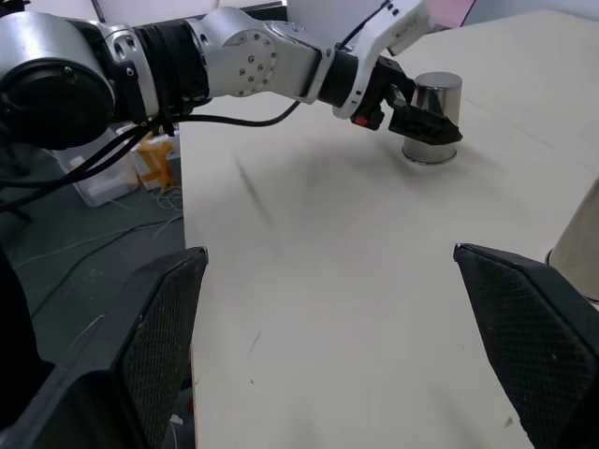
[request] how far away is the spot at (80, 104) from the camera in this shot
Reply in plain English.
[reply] Approximately 229 millimeters.
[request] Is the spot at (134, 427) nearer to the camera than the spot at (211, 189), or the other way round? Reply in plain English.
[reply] the spot at (134, 427)
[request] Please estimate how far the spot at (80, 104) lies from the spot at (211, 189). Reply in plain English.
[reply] Straight line: 181 millimeters.
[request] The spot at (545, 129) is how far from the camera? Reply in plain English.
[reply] 418 millimeters, roughly.
